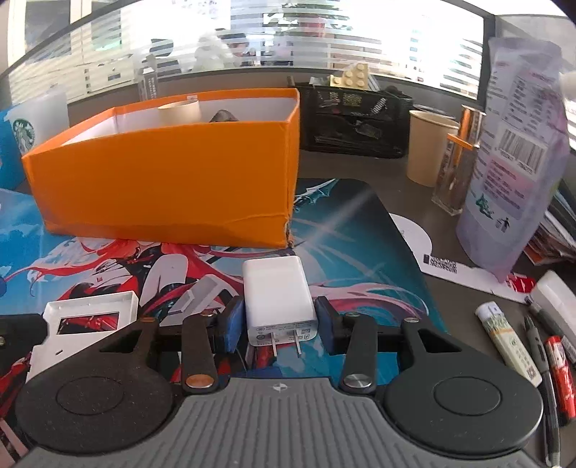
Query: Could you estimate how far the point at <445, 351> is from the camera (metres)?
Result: 0.067 metres
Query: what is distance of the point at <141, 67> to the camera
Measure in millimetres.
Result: 430 millimetres
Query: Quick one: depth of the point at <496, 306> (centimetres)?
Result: 15.0 centimetres
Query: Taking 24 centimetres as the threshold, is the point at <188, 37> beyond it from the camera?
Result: Yep
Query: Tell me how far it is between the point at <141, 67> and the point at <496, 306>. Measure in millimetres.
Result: 679 millimetres
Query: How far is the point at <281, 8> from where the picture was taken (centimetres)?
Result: 35.1 centimetres
